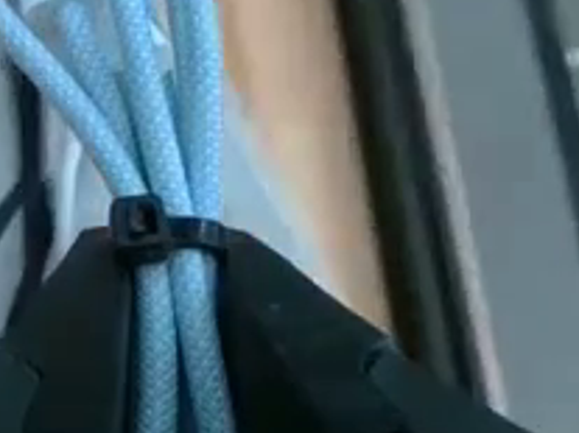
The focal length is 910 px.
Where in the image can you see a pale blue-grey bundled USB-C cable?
(102, 65)

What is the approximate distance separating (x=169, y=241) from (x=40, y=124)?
0.563 feet

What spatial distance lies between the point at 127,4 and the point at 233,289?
3.9 centimetres

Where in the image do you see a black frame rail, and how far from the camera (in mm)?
(370, 20), 336 mm

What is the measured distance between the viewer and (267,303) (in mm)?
88

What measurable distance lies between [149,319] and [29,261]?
0.17 meters

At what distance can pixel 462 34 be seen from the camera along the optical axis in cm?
148.0

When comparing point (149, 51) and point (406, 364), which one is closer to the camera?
point (406, 364)

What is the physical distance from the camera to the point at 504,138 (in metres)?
1.48

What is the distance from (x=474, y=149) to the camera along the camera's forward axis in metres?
1.45

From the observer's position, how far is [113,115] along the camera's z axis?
104 millimetres

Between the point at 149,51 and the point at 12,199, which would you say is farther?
the point at 12,199

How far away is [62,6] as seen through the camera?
4.33 inches

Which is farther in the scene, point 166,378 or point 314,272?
point 314,272

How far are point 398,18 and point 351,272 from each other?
93mm

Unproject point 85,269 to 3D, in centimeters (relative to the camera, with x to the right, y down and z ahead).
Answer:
(-2.0, 0.5, 9.1)

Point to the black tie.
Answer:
(146, 222)

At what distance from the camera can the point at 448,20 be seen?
1470mm

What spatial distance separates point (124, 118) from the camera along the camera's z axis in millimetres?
104

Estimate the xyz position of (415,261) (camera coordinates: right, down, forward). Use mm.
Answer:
(39, 14, 323)
